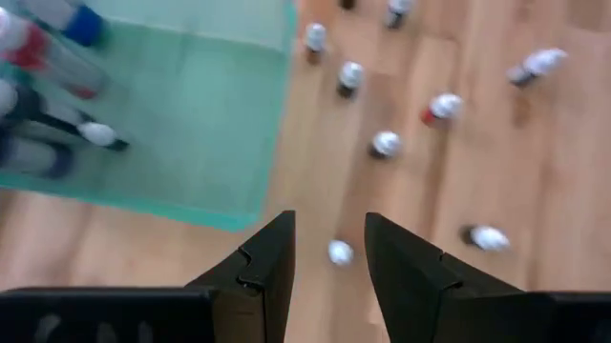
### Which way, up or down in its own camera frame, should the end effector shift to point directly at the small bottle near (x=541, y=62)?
up

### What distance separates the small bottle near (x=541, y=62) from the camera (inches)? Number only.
10.5

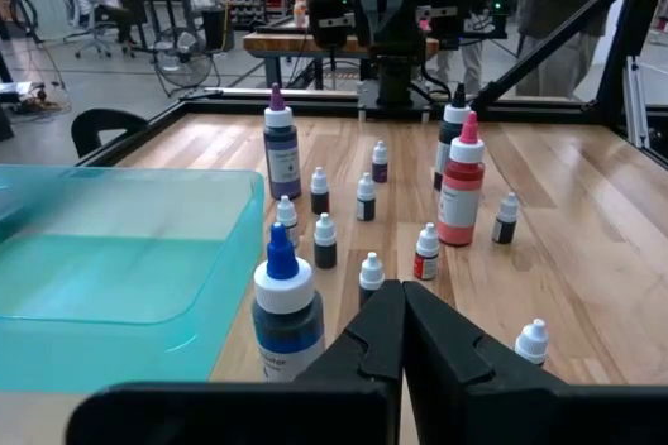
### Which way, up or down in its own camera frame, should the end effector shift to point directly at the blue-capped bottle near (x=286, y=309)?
down

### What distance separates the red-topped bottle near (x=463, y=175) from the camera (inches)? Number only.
13.6

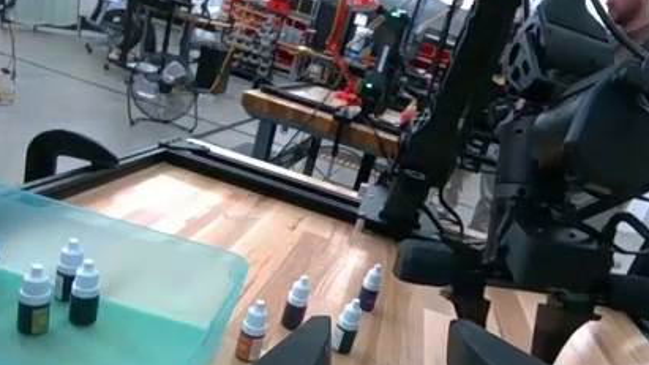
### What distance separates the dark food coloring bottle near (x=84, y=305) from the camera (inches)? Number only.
14.1

